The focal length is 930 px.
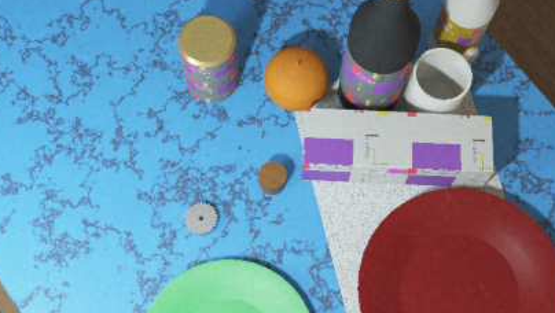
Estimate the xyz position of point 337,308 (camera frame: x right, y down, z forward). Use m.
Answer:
(0.069, 0.175, 1.078)

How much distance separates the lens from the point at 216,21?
1.05 m

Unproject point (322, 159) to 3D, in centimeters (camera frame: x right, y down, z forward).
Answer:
(5.1, 0.4, 105.6)

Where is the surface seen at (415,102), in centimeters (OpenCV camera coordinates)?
(16.4, -6.4, 109.6)

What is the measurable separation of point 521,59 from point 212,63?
0.83 m

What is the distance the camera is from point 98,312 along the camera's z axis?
1.07 metres

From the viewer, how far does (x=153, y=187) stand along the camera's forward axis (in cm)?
111.9

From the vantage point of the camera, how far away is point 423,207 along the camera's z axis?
1095 millimetres

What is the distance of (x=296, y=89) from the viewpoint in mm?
1088

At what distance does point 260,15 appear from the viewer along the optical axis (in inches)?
46.81

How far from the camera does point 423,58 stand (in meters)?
1.08

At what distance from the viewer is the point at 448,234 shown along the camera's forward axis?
1.10m

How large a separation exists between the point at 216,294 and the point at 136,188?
0.16 m

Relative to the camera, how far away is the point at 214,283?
1.07m
